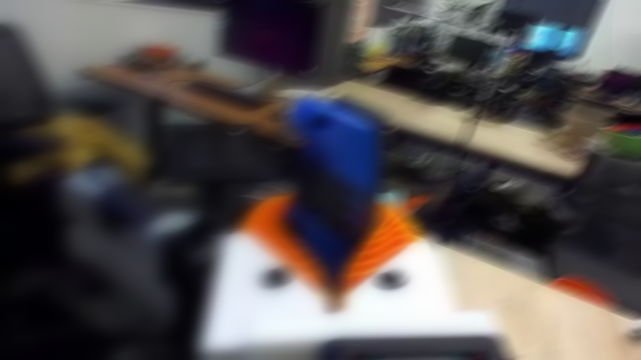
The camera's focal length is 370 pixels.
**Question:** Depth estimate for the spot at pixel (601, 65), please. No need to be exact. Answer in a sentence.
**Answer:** The spot at pixel (601, 65) lies at roughly 5.3 metres from the camera.

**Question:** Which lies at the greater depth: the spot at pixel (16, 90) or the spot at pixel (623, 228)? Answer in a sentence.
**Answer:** Of the two, the spot at pixel (16, 90) and the spot at pixel (623, 228), the farther is the spot at pixel (623, 228).

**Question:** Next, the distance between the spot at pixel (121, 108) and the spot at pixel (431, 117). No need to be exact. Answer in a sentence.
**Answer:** Taking depth into account, the spot at pixel (121, 108) and the spot at pixel (431, 117) are 1.8 metres apart.

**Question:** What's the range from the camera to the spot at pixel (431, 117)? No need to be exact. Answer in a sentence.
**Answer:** Judging by eye, the spot at pixel (431, 117) is 2.3 metres from the camera.

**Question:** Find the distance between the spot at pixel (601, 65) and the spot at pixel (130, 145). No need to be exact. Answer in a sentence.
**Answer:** The real-world distance between the spot at pixel (601, 65) and the spot at pixel (130, 145) is approximately 6.3 metres.

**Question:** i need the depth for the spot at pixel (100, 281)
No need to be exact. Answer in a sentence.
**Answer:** The spot at pixel (100, 281) appears at a camera distance of 1.6 metres.

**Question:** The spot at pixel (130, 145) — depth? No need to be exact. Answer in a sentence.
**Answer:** The camera's distance to the spot at pixel (130, 145) comes out to 1.6 metres.

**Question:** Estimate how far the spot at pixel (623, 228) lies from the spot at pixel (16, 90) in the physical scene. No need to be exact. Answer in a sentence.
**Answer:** The actual distance between the spot at pixel (16, 90) and the spot at pixel (623, 228) is close to 2.4 metres.

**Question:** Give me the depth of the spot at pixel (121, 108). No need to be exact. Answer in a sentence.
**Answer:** The spot at pixel (121, 108) lies at roughly 2.0 metres from the camera.

